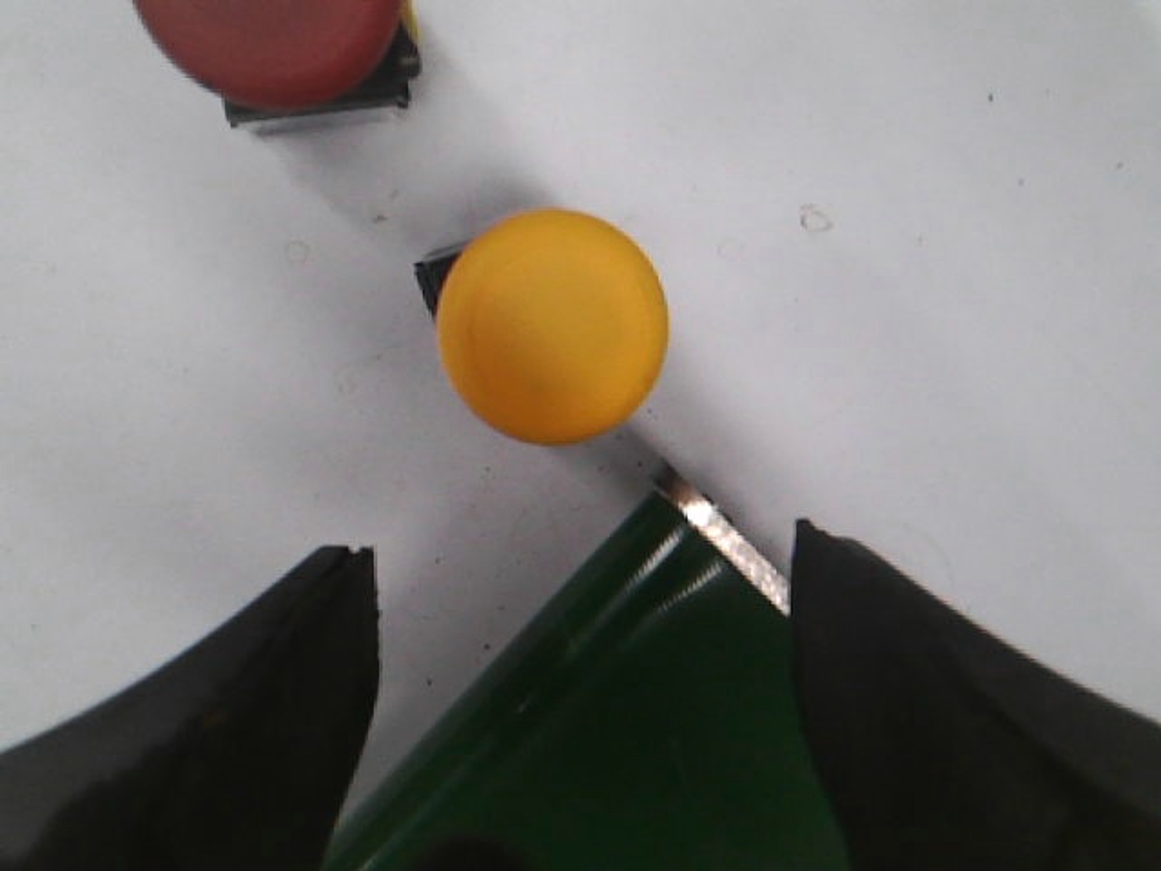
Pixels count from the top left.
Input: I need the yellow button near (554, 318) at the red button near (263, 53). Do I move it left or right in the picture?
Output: left
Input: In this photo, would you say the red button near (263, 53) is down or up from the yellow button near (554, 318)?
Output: up
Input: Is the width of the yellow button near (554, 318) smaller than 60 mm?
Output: yes
